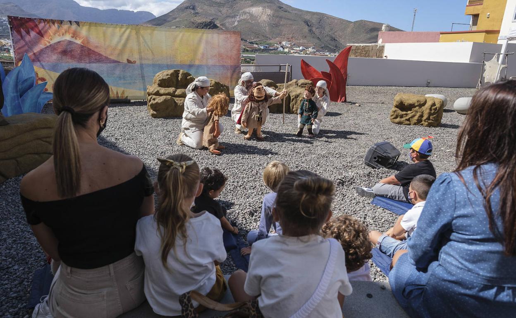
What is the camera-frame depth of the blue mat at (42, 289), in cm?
235.4
